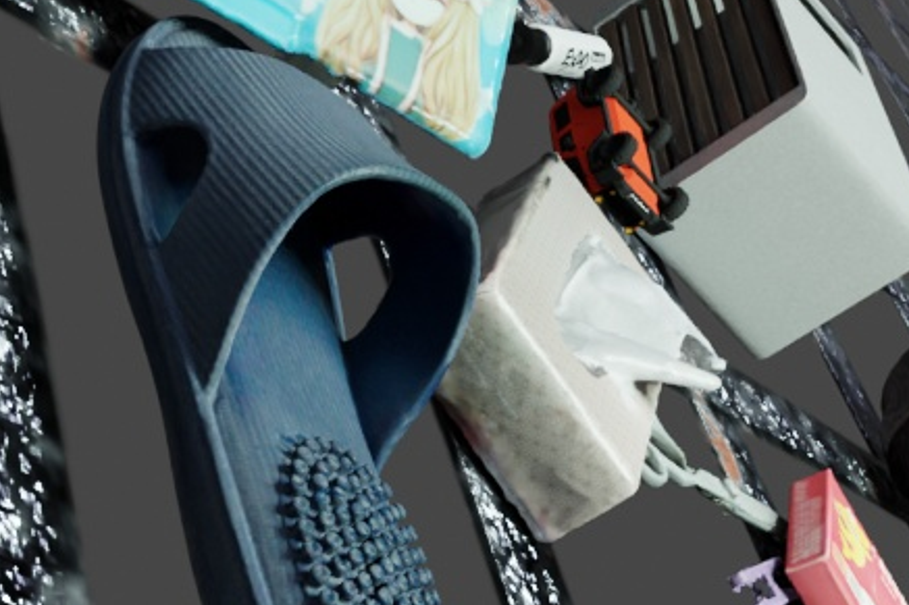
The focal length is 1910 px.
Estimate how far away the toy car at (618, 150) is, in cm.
92.8
